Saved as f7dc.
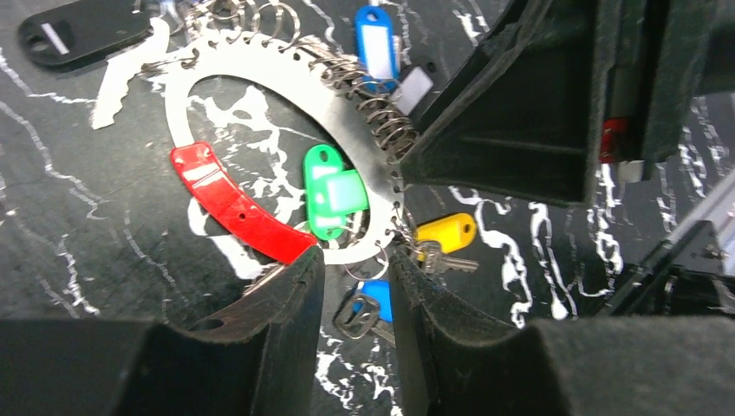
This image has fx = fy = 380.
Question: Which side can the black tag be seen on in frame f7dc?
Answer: left

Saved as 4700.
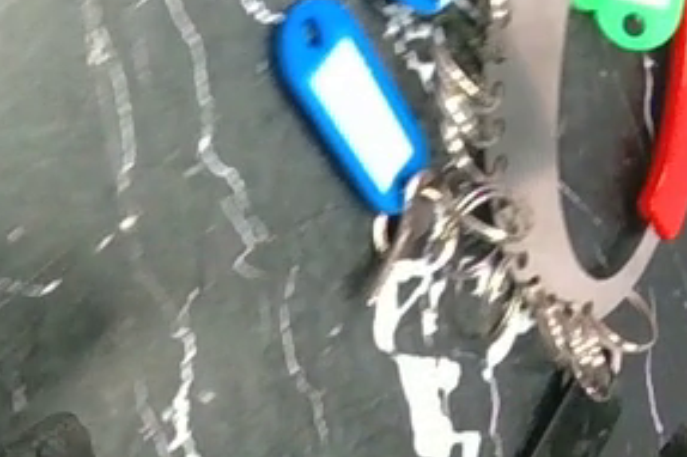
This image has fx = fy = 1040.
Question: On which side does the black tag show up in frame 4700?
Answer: right

